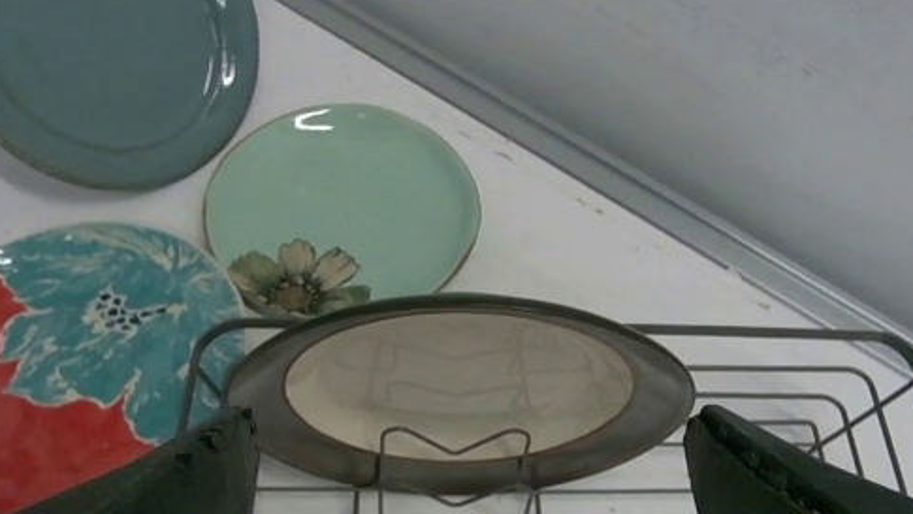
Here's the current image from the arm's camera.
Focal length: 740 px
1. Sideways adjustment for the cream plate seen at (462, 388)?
left by 0.006 metres
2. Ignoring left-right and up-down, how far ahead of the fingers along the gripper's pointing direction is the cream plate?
around 0.141 metres
